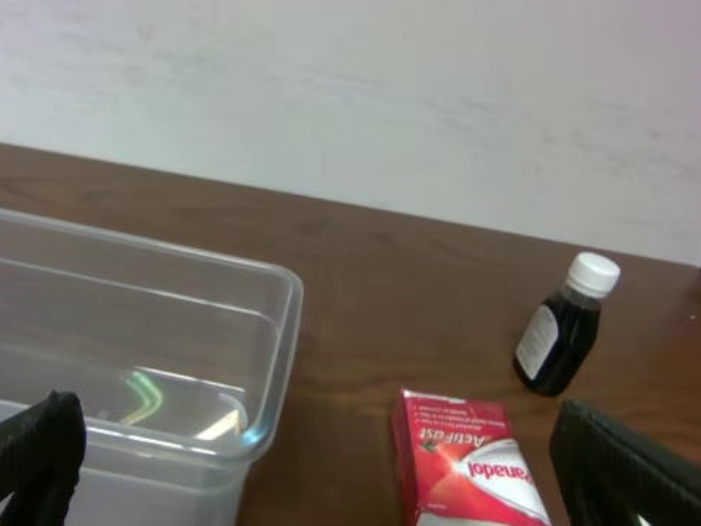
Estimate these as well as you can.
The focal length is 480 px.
Give me the side offset to the red ActiFast box near (465, 479), measured from the fingertips. (Unit: centimetres) Digits only. Positive means right.
+7.7

Must the jaws be moved left so they line up with the white cap near (595, 271)? Return a boolean.
False

how about the red ActiFast box near (465, 479), up or down from the gripper axis in the gripper cam?
down

